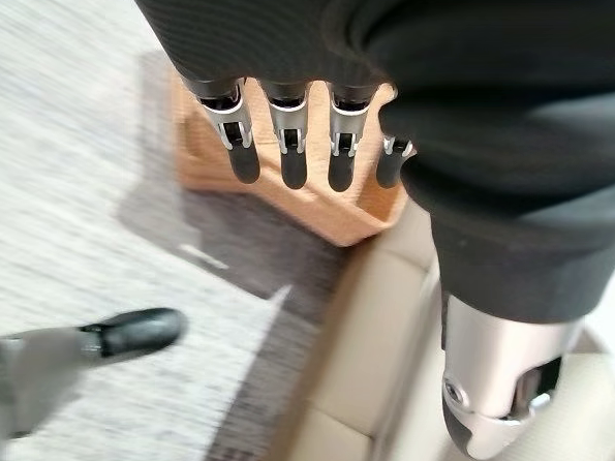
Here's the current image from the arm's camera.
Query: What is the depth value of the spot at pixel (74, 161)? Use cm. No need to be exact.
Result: It's about 50 cm away.
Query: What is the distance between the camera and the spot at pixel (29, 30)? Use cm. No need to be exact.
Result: Roughly 52 cm.
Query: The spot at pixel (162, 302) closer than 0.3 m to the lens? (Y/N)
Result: N
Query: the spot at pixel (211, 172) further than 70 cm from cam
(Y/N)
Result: N
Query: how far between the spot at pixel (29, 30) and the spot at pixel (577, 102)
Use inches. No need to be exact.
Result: Around 28 in, point to point.
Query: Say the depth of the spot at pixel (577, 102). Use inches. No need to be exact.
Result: The spot at pixel (577, 102) sits about 2 in away.
